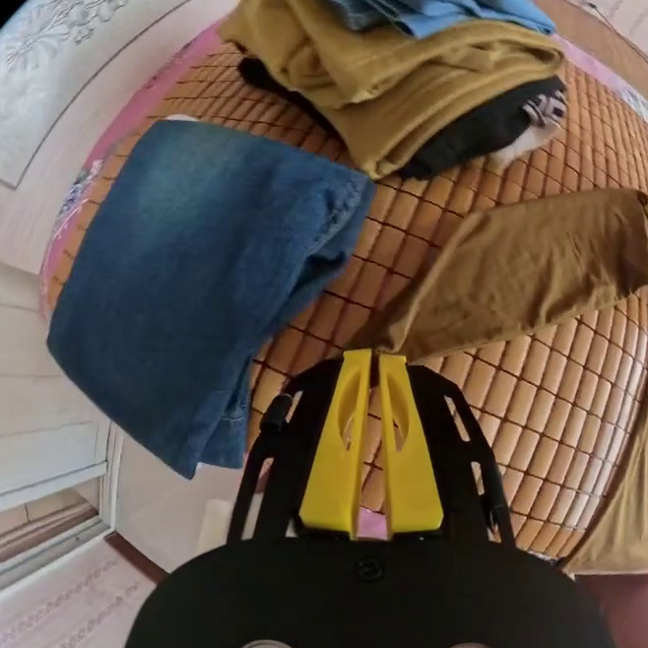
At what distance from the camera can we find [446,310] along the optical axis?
269mm

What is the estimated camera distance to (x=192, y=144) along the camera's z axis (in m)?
0.284

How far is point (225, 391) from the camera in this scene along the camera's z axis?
0.800 feet

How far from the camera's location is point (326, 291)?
0.291 m

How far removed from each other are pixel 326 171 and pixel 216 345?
19.3 centimetres

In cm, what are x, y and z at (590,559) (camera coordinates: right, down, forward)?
(36.9, 34.3, 17.5)

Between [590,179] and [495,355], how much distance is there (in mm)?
343

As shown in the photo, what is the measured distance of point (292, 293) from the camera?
0.259 m

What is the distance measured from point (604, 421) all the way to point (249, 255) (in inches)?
17.83

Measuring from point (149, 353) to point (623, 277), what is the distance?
0.590m

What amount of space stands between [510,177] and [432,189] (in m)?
0.117

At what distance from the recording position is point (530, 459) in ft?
0.751

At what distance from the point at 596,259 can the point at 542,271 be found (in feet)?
0.348

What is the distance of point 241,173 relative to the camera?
0.267m

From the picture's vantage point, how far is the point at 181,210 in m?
0.270

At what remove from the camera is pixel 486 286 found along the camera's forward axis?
10.45 inches

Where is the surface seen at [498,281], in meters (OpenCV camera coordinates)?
(0.189, -0.052, 0.264)

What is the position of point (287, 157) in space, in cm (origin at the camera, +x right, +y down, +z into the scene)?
(-4.4, -17.2, 26.5)
